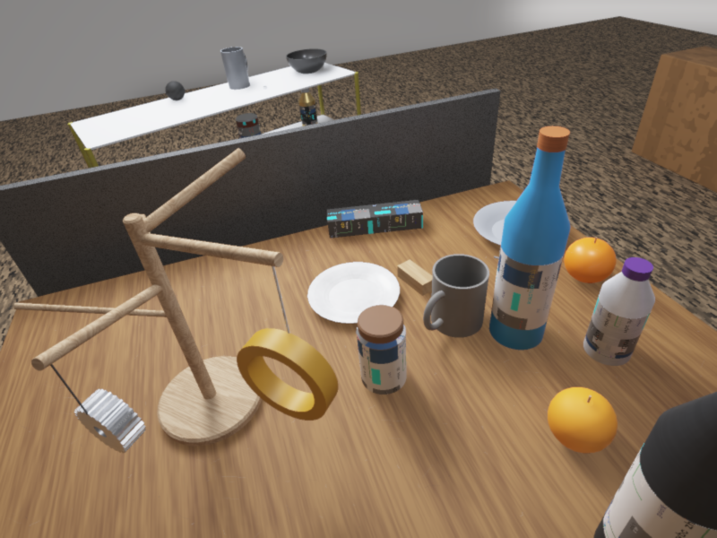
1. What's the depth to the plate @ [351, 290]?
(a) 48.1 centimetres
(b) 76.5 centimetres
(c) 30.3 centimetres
b
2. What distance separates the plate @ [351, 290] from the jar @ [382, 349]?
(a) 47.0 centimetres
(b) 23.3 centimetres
b
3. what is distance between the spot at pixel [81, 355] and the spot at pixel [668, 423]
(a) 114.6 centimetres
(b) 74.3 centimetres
b
